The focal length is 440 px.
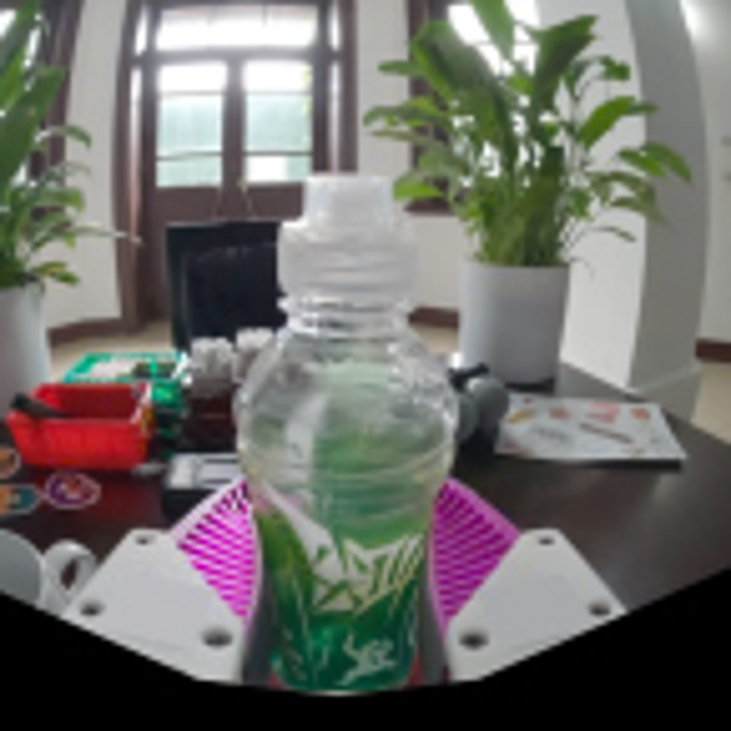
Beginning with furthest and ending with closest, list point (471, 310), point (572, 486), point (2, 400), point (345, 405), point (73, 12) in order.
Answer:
point (73, 12)
point (471, 310)
point (2, 400)
point (572, 486)
point (345, 405)

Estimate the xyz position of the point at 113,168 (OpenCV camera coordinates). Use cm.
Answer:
(-190.2, -141.8, 267.4)

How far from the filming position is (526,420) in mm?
471

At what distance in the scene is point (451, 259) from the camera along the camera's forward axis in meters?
3.38

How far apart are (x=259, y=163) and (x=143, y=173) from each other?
3.251 ft

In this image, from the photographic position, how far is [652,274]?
103.9 cm

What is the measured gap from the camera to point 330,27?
111.68 inches

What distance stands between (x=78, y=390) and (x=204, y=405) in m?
0.14

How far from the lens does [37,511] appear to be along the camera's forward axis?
27.6 centimetres

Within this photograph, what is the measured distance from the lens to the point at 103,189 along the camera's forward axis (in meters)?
2.69

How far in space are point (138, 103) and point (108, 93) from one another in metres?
0.34

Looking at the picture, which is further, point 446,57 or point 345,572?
point 446,57

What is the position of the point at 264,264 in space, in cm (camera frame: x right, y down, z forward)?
(-21.8, -21.5, 91.7)

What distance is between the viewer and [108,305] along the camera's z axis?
3.07 metres

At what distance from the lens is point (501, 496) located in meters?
0.35

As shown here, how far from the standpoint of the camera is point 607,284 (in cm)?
116.5

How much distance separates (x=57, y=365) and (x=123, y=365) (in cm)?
273.5

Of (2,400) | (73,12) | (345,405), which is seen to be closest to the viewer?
(345,405)

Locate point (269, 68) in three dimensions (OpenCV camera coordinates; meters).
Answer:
(-0.783, -2.441, 2.986)

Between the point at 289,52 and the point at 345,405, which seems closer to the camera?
the point at 345,405

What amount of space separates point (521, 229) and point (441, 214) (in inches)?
115.82

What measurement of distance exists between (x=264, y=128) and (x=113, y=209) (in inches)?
55.56

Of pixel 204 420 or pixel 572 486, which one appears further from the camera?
pixel 204 420
